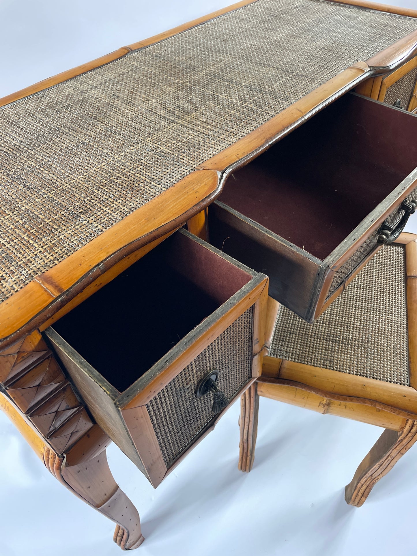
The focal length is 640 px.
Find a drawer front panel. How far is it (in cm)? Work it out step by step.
Position in the image: (183, 398)
Endpoints: (159, 447), (253, 305)
Size in pixels = √((253 − 159)² + (447 − 305)²) = 170 px
Actual size ≈ 21.1 cm
Depth = focal length × actual size ÷ size in pixels = 640 × 21.1 ÷ 170 = 79.4 cm
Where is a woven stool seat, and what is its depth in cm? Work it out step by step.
Position in the image: (356, 326)
Endpoints: (278, 358), (405, 293)
Size in pixels = √((405 − 278)² + (358 − 293)²) = 143 px
Actual size ≈ 24.7 cm
Depth = focal length × actual size ÷ size in pixels = 640 × 24.7 ÷ 143 = 110.5 cm
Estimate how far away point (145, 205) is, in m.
0.751
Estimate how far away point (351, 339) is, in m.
1.093
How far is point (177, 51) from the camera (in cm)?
107.3
